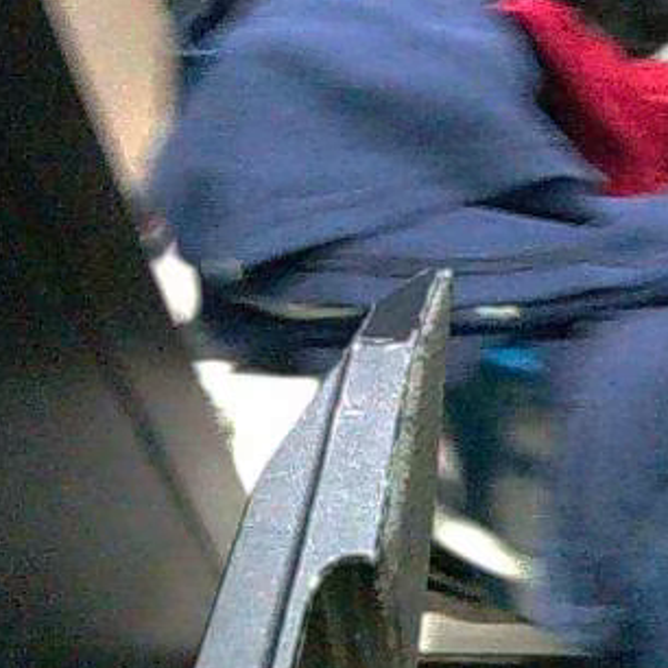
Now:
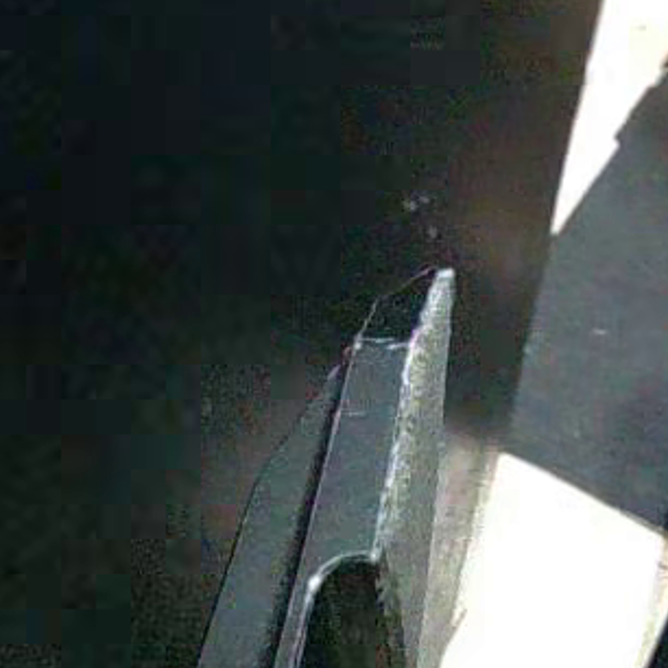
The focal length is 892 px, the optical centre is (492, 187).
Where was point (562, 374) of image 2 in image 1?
hidden
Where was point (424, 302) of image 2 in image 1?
on the gripper
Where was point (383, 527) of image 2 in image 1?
on the gripper
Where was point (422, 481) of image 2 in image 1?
on the gripper
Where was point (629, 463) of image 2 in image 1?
hidden
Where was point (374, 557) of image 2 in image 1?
on the gripper
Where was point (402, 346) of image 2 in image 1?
on the gripper
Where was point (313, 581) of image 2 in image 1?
on the gripper
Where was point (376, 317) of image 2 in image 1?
on the gripper
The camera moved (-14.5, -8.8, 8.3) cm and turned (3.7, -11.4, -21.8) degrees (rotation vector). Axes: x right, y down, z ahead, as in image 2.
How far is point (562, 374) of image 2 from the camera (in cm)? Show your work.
In image 1: hidden, so can't triangulate
Depth by eye ~ 95.4 cm
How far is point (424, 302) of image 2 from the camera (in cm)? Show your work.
In image 1: it moves with the camera, so can't triangulate
Depth by eye ~ 10.0 cm
